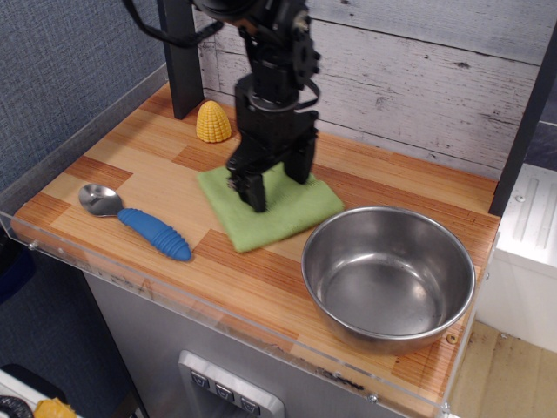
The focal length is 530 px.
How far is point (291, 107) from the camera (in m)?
0.410
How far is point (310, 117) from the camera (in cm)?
46.9
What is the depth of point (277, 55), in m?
0.391
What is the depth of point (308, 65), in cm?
39.9
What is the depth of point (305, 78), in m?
0.402
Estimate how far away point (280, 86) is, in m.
0.395
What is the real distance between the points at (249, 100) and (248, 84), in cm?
1.4
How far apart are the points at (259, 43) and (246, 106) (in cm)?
5.2
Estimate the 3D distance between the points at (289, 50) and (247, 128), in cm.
8.0
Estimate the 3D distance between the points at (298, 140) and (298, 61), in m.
0.104
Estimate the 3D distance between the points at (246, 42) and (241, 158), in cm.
9.3
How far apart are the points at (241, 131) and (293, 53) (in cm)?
10.4
